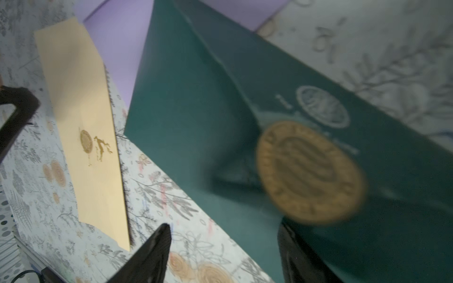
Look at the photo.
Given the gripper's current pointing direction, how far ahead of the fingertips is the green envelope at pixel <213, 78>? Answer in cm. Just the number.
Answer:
3.6
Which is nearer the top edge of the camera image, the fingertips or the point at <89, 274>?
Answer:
The fingertips.
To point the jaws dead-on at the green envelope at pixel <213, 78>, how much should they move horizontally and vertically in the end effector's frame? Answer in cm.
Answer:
0.7 to the left / 7.7 up
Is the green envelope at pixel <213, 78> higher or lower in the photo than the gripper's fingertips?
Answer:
Higher.
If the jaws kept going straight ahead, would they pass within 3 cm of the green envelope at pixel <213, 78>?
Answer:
No.
